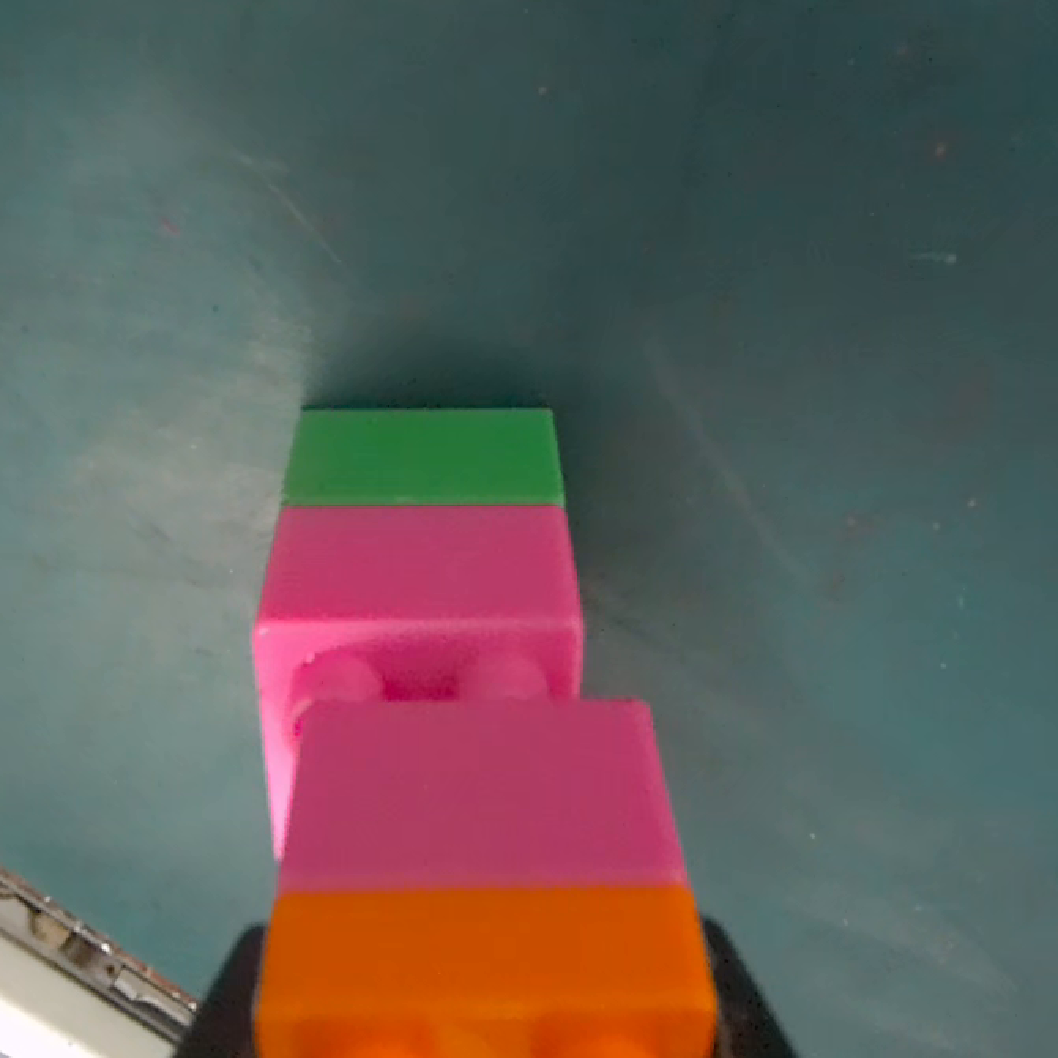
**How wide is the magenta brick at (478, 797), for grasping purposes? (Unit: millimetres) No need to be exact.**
15

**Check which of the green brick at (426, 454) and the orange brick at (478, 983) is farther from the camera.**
green brick

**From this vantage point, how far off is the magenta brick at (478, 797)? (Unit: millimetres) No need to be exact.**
82

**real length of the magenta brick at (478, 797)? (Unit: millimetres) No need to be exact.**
29

